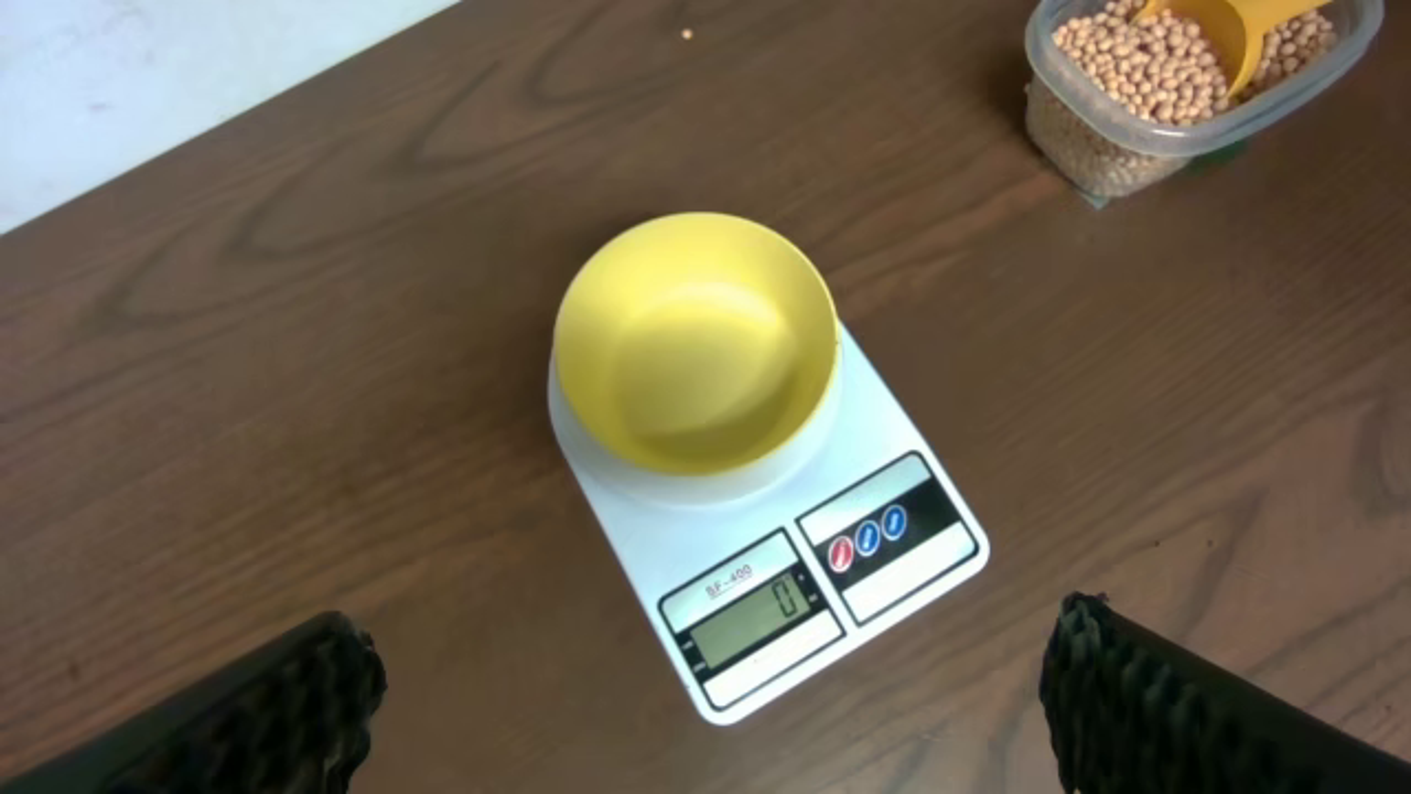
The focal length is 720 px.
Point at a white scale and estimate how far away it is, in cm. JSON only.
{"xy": [781, 563], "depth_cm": 32.5}
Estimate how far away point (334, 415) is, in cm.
38.9
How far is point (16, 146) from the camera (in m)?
0.416
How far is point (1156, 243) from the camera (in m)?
0.388
